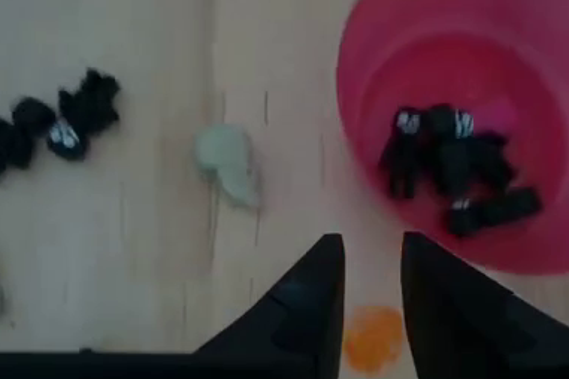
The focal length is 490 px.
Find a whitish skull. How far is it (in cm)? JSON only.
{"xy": [230, 164], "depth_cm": 17.1}
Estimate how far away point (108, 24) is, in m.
0.20
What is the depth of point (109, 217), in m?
0.18
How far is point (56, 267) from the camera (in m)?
0.17
